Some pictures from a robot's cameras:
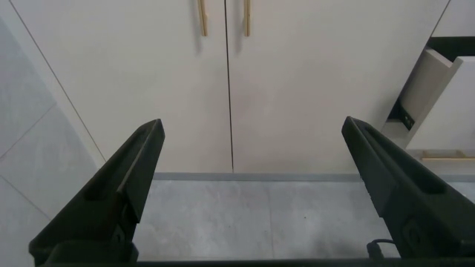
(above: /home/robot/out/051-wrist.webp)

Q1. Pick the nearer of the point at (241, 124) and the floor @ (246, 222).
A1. The point at (241, 124)

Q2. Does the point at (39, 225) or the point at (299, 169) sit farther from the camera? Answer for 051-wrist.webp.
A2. The point at (299, 169)

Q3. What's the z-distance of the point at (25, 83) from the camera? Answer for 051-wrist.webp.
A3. 49.6 cm

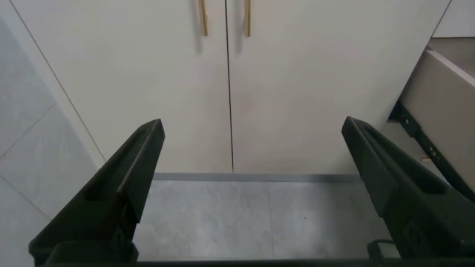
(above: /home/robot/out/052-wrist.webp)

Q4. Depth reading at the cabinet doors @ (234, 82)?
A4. 53.5 cm

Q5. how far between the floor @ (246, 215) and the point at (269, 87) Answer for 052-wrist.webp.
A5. 42.5 cm

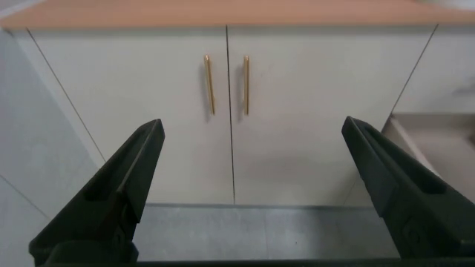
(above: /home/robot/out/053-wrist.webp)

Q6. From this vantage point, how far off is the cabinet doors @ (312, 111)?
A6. 58.7 cm

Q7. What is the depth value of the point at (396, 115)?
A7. 60.4 cm

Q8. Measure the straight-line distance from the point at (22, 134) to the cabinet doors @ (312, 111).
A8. 64.3 cm

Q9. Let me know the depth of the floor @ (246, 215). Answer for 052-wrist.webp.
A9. 76.4 cm

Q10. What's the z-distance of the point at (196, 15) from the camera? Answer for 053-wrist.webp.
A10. 43.2 cm

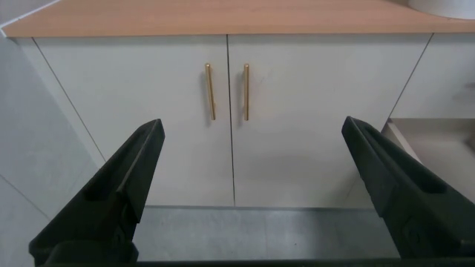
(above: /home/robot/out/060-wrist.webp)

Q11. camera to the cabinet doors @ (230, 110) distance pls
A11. 58.8 cm

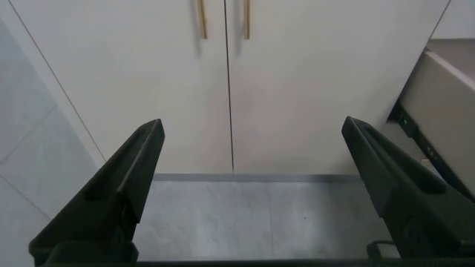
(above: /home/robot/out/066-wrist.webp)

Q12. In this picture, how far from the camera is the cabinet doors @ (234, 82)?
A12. 53.5 cm

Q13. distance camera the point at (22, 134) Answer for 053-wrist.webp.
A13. 49.5 cm

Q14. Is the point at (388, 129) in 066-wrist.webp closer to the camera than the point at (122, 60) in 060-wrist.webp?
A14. No

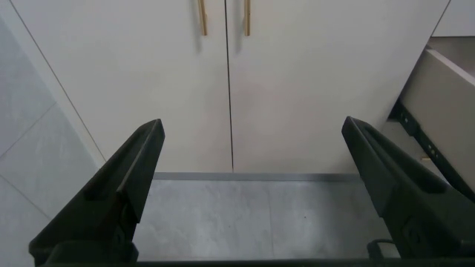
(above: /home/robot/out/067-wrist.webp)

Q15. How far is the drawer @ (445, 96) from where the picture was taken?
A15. 45.9 cm

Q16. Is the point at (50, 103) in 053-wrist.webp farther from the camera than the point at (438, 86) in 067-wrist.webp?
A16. Yes

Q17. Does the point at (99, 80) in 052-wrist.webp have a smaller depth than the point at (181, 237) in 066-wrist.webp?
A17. Yes

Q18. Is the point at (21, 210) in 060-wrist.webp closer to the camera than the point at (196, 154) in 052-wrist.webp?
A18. Yes

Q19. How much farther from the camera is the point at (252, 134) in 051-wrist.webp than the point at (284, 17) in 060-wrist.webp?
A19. 18.1 cm

